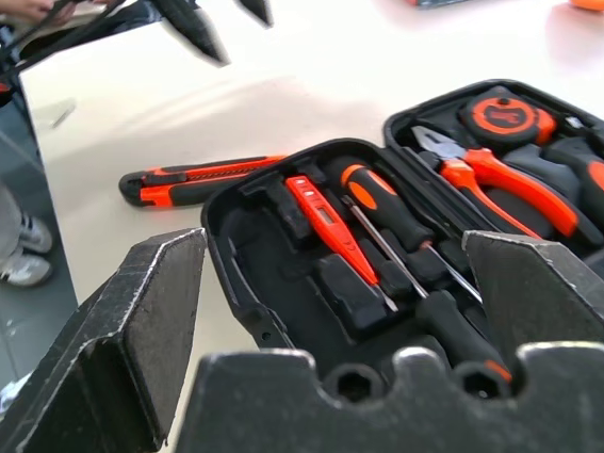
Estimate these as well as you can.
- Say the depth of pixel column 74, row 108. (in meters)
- Roughly 0.423 meters.
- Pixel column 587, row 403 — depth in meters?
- Roughly 0.045 meters.
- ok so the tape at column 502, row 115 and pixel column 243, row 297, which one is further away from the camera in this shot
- The tape at column 502, row 115.
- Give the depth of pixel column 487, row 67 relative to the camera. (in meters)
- Roughly 0.369 meters.
